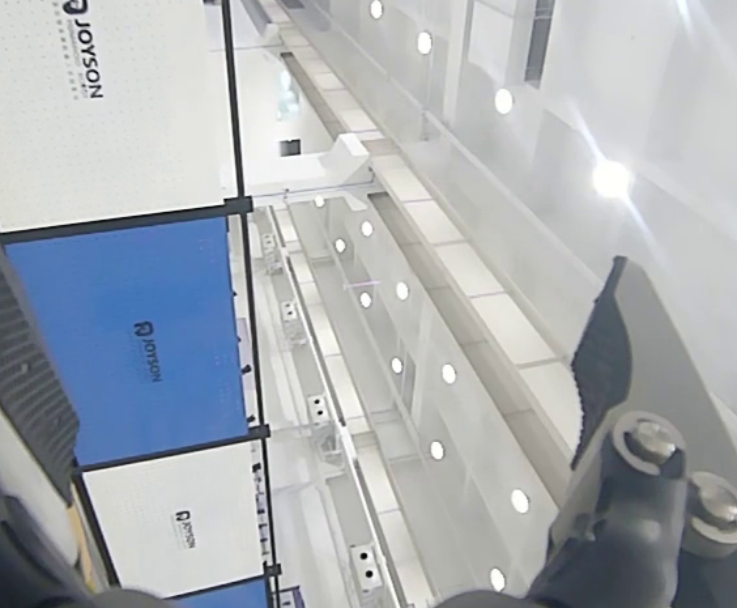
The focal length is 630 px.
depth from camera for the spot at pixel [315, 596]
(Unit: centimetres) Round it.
857cm
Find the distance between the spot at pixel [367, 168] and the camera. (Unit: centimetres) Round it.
1165cm
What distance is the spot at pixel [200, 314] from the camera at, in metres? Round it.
2.96m
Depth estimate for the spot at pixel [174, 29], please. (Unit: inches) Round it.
84in
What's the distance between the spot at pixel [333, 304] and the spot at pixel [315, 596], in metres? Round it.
4.73m
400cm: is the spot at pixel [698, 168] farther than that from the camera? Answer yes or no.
yes
